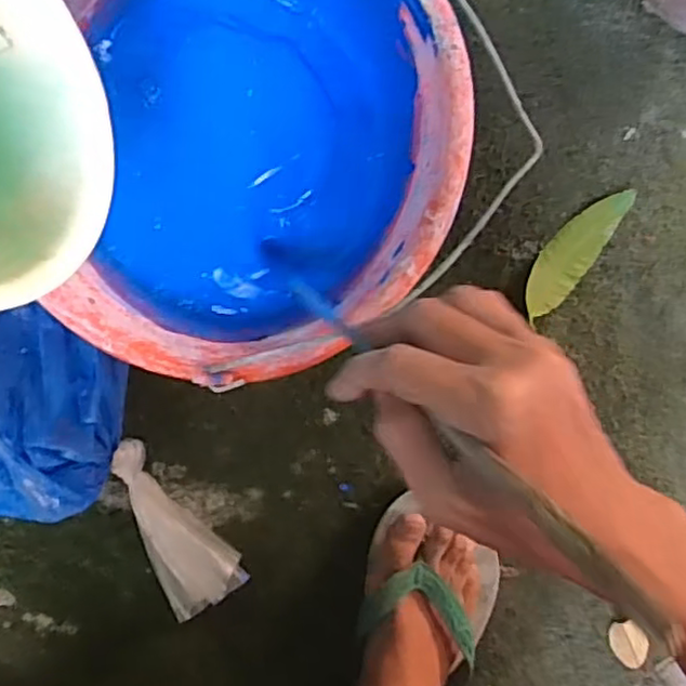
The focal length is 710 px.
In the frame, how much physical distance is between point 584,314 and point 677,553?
28.1 centimetres

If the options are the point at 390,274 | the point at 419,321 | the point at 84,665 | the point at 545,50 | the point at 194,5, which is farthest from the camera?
the point at 84,665

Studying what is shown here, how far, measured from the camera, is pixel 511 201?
514mm

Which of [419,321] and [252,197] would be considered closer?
[419,321]

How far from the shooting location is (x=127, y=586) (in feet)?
1.75

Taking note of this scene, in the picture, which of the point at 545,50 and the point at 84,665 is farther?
the point at 84,665

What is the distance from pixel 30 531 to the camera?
0.52 metres

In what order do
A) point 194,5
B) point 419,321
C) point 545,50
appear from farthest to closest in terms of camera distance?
point 545,50
point 194,5
point 419,321

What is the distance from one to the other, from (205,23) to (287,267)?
149 mm

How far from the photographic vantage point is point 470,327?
0.863 feet

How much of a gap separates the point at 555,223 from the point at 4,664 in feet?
1.74

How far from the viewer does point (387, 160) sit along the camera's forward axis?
0.41 metres

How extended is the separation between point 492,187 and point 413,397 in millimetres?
289

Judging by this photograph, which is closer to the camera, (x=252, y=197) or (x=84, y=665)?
(x=252, y=197)

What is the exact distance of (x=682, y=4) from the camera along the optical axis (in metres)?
0.45

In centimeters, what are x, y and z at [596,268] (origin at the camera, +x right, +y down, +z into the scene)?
(18.6, -5.4, 52.0)

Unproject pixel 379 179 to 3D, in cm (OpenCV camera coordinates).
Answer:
(2.1, -9.6, 41.4)

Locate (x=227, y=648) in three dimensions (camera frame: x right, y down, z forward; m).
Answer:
(-0.091, 0.242, 0.563)

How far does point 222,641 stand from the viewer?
56.2 cm

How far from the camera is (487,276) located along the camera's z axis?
0.52m

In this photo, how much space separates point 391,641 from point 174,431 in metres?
0.21

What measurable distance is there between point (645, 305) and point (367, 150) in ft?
0.82

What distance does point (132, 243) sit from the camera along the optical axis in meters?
0.41
